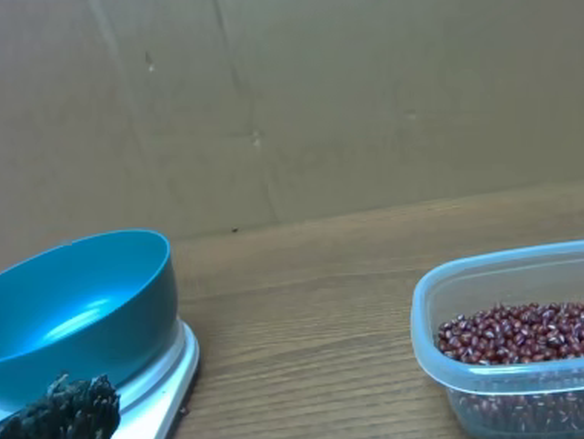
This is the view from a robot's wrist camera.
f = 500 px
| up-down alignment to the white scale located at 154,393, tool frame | 18.7cm down |
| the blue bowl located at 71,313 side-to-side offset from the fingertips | 25.4cm to the left |
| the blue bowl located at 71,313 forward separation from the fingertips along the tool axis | 28.4cm |
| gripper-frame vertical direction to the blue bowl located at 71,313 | down |
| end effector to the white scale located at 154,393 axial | 20.1cm |
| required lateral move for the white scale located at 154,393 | left |
